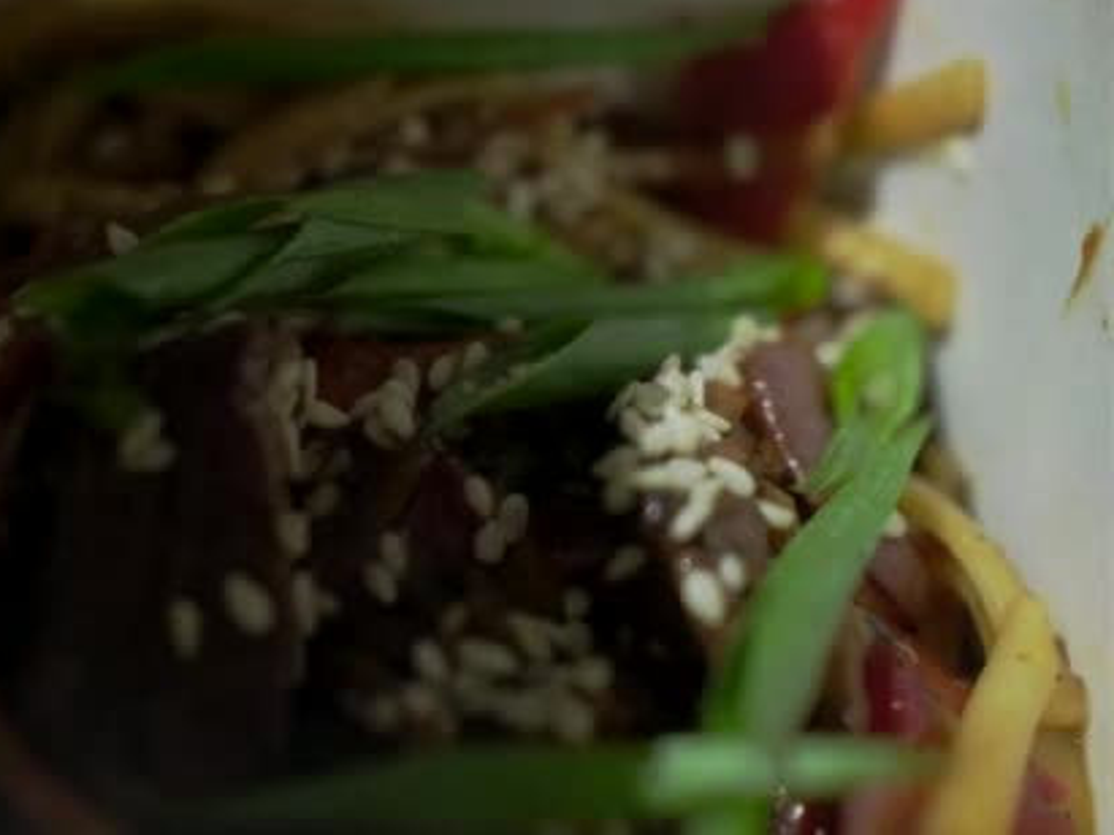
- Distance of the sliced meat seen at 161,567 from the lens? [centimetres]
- 16.6 centimetres
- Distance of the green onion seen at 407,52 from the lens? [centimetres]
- 21.3 centimetres
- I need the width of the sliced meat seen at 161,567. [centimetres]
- 1.2 centimetres
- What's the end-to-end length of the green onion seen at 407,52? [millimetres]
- 45 millimetres
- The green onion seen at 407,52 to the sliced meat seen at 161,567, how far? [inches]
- 2.3 inches
